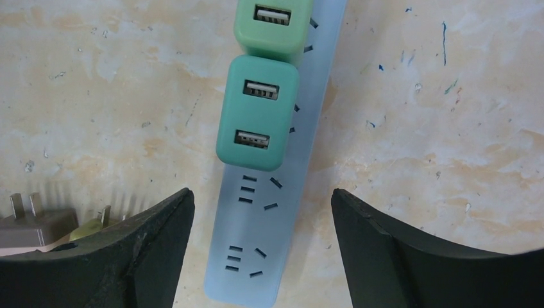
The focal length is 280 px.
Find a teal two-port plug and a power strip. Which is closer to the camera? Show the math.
Teal two-port plug: at (261, 89), depth ≈ 10.0 cm
Power strip: at (259, 195), depth ≈ 15.2 cm
Depths: 10.0 < 15.2
Closer to the camera: teal two-port plug
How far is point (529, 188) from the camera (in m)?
0.175
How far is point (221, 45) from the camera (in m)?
0.166
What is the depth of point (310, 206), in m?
0.181
